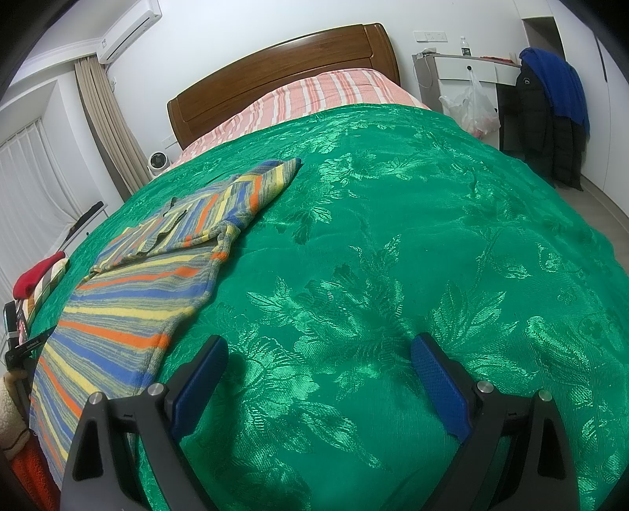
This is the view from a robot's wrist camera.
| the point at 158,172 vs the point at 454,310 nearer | the point at 454,310 |
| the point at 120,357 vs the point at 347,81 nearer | the point at 120,357 |
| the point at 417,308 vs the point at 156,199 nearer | the point at 417,308 |
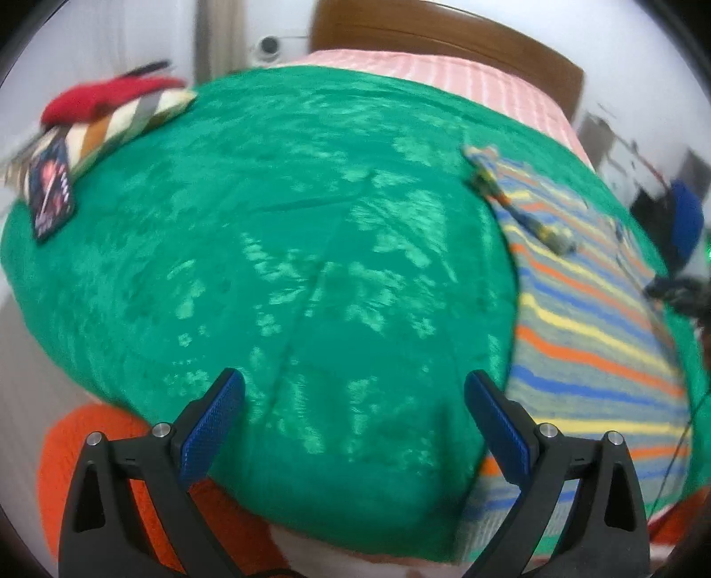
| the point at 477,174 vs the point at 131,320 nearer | the point at 131,320 |
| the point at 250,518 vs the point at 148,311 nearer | the point at 250,518 |
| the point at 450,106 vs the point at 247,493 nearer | the point at 247,493 |
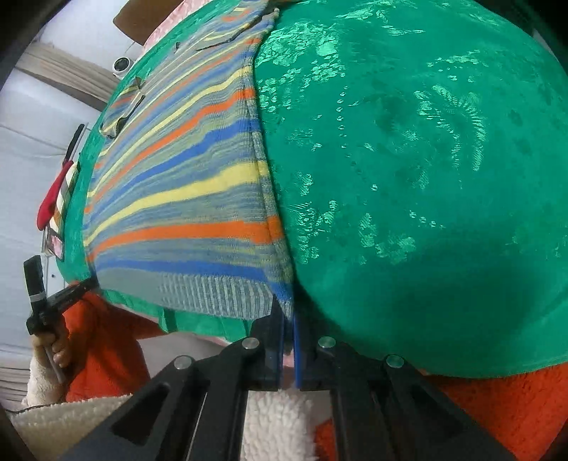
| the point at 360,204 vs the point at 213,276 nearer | the point at 360,204 |
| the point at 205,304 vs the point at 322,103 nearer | the point at 322,103 |
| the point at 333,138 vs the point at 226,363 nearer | the point at 226,363 |
